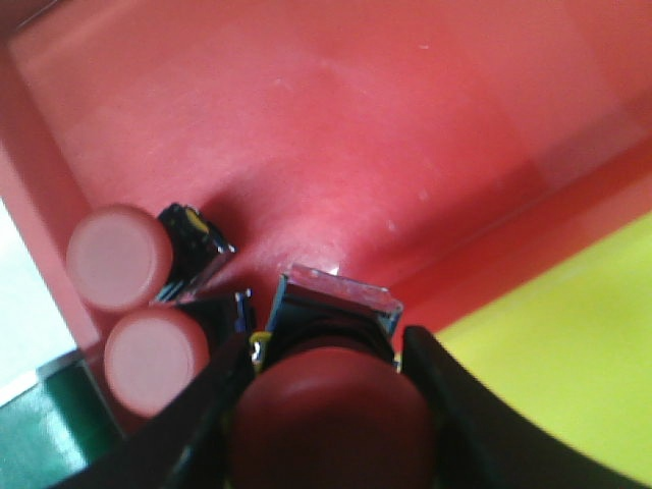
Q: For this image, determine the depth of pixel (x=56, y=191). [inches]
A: Approximately 9.9 in.
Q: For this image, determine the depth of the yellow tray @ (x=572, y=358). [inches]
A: Approximately 9.2 in.
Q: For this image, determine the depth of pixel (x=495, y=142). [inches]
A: Approximately 9.4 in.
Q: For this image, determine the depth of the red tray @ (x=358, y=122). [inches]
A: Approximately 9.7 in.
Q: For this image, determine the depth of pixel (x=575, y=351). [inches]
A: Approximately 9.2 in.
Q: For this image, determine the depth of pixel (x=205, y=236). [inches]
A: Approximately 8.5 in.
